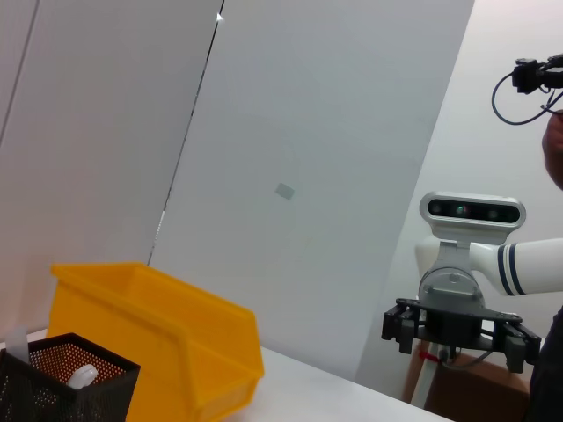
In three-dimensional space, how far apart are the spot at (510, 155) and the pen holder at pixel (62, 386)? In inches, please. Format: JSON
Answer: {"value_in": 102.3}
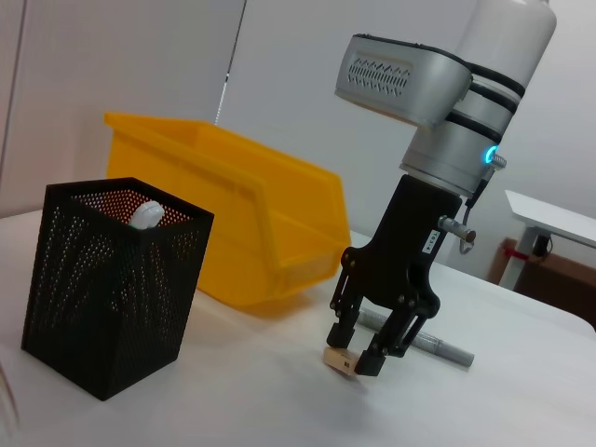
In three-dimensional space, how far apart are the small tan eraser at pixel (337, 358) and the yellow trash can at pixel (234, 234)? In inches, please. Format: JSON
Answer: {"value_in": 5.2}
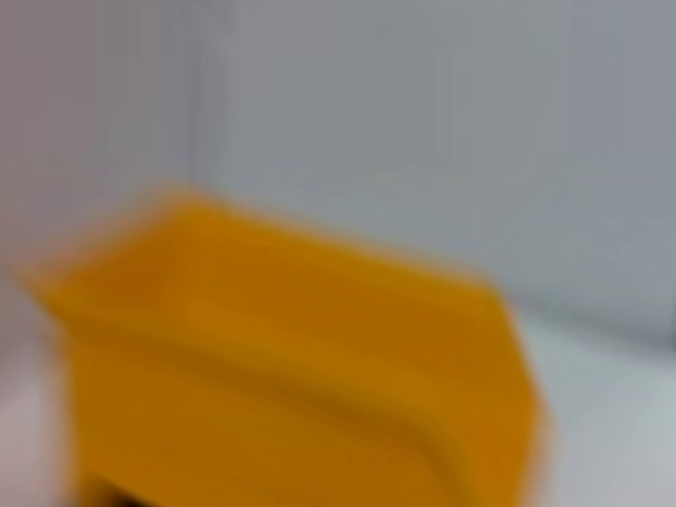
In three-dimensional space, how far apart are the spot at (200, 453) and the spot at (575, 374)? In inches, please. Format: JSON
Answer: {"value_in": 13.7}
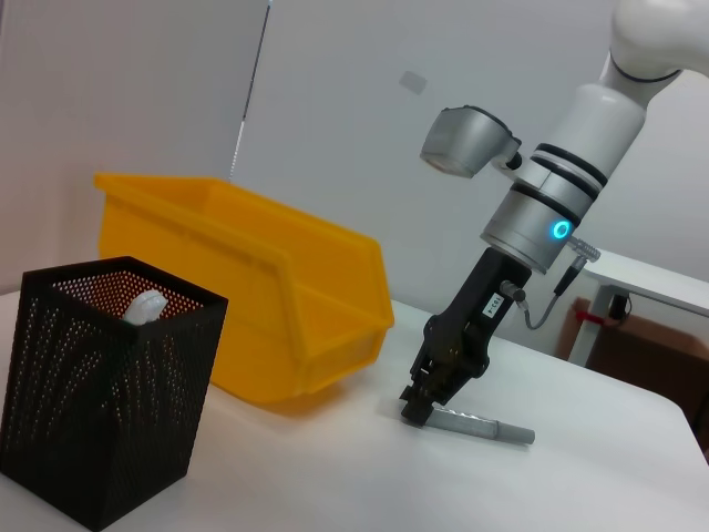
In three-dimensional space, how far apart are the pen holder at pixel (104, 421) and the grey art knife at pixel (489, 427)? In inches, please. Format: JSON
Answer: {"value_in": 12.9}
